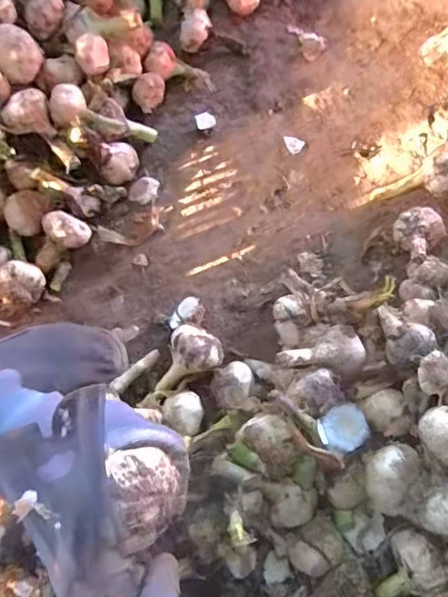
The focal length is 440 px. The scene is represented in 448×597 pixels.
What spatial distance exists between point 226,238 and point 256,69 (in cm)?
27.2

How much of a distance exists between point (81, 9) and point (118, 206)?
0.245m

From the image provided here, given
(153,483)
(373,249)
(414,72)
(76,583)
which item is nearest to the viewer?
(76,583)

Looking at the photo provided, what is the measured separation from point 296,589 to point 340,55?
26.04 inches

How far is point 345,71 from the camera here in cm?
61.2

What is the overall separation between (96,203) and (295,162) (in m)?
0.261

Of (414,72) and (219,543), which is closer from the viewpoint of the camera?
(219,543)

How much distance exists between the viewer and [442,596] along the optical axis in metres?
0.376

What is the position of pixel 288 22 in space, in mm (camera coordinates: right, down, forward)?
(98, -414, 641)

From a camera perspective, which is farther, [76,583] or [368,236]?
[368,236]

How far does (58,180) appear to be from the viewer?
0.545 meters

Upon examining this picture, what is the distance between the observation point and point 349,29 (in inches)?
24.77

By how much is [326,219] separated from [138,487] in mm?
400

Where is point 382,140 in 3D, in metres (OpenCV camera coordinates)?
(0.212, -0.211, 0.569)

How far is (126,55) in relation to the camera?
56.1 cm

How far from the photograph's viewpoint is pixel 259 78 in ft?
2.036

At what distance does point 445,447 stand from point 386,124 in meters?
0.426

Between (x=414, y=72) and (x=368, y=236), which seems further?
(x=414, y=72)

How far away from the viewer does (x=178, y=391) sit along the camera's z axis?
47.3cm

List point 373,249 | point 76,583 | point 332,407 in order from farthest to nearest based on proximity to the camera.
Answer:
point 373,249, point 332,407, point 76,583

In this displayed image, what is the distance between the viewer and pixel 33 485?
0.210 meters

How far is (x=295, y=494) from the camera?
1.329 feet

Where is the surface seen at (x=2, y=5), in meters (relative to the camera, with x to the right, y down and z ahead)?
(-0.240, -0.322, 0.490)
